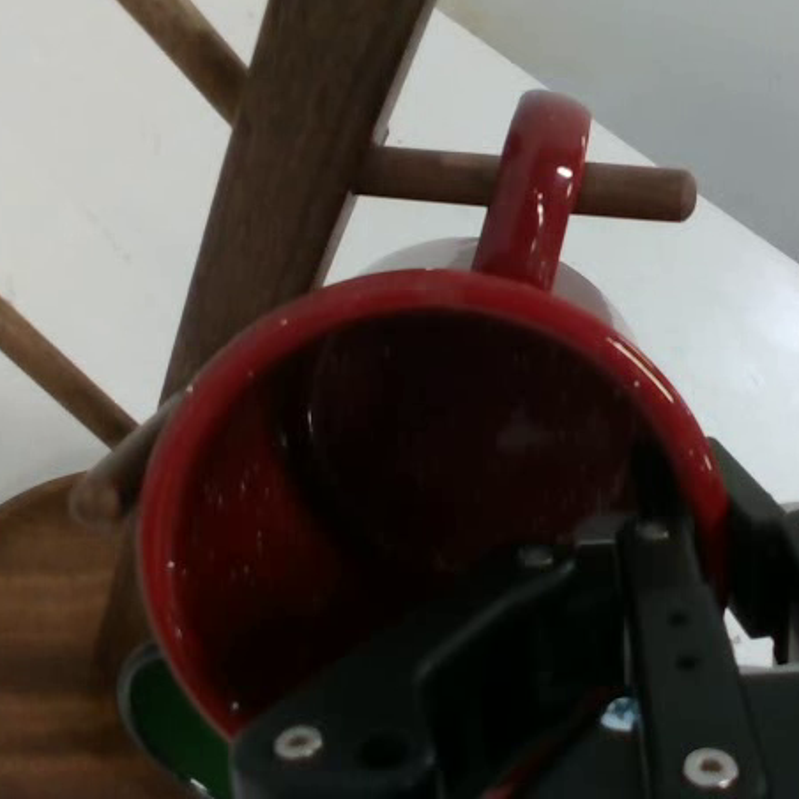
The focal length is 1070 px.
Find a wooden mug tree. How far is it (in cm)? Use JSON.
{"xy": [45, 617], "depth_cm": 36.6}
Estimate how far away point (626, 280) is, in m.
0.606
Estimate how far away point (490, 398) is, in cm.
22.8
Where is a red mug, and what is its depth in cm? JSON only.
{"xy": [407, 423], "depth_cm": 23.1}
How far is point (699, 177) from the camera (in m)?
1.136
